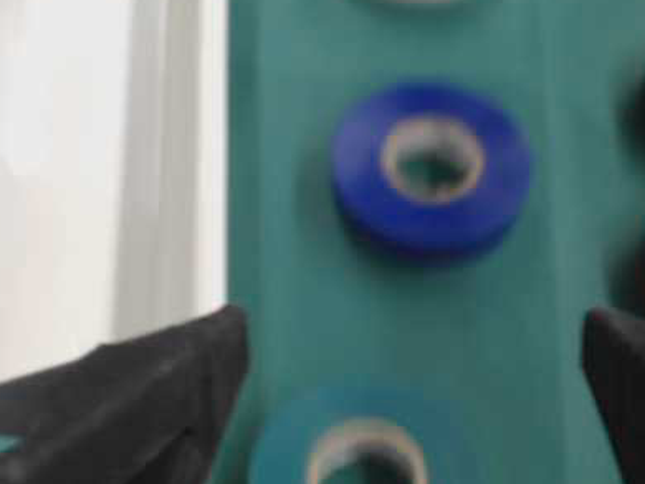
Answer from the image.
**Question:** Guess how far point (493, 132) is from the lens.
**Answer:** around 15.5 inches

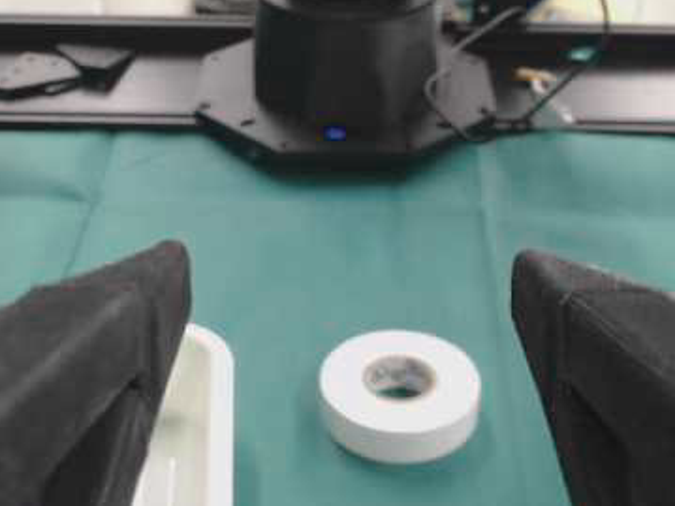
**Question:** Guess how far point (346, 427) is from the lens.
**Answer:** around 21.9 inches

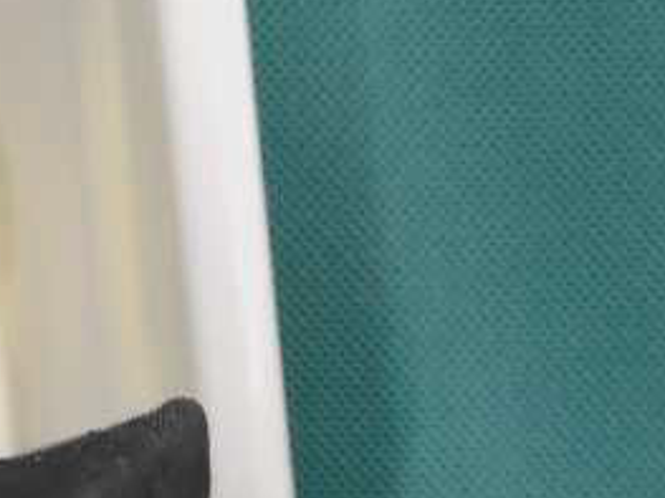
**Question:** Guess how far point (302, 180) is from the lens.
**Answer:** around 8.6 inches

